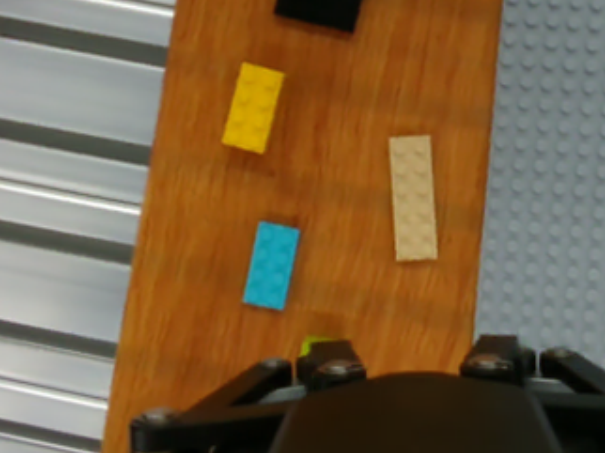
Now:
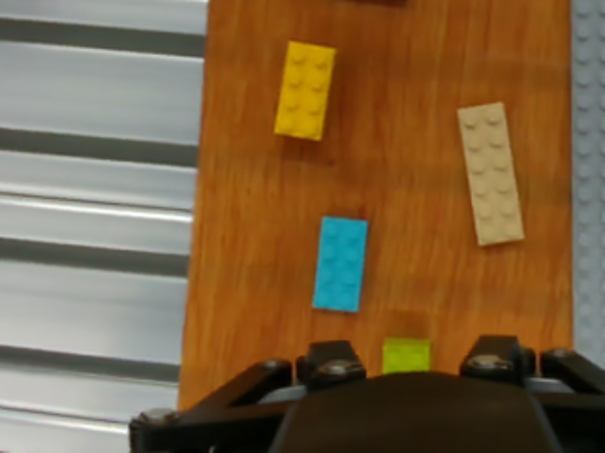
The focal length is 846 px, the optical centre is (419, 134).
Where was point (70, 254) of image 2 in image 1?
[24, 234]
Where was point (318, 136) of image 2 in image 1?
[261, 149]
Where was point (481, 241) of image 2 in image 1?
[399, 257]
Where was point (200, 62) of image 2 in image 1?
[160, 71]
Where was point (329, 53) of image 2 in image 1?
[278, 77]
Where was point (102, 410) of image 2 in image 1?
[41, 378]
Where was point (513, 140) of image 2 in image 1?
[436, 170]
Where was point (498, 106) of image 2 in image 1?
[426, 138]
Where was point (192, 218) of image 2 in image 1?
[139, 212]
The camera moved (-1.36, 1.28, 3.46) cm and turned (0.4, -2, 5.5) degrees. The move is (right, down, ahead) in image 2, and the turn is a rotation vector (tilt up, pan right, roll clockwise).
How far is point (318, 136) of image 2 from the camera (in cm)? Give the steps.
Match in image 1: (261, 149)
Lens distortion: small
Without the rotation = (261, 149) rotated by (-0.4, 2, -5.5) degrees = (294, 168)
Disparity in y = 168 - 136 = 32 px
Pixels from centre = 168 - 134 = 34 px
Depth = (focal length * move down - pixels from centre * move ahead) / disparity = (846 * 1.28 - 34 * 3.46) / 32 = (1082.88 - 117.64) / 32 = 965.24 / 32 = 30.2 cm
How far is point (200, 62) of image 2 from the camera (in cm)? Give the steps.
Match in image 1: (160, 71)
Lens distortion: small
Without the rotation = (160, 71) rotated by (-0.4, 2, -5.5) degrees = (188, 101)
Disparity in y = 101 - 62 = 39 px
Pixels from centre = 101 - 134 = -33 px
Depth = (focal length * move down - pixels from centre * move ahead) / disparity = (846 * 1.28 - (-33) * 3.46) / 39 = (1082.88 - (-114.18)) / 39 = 1197.06 / 39 = 30.7 cm
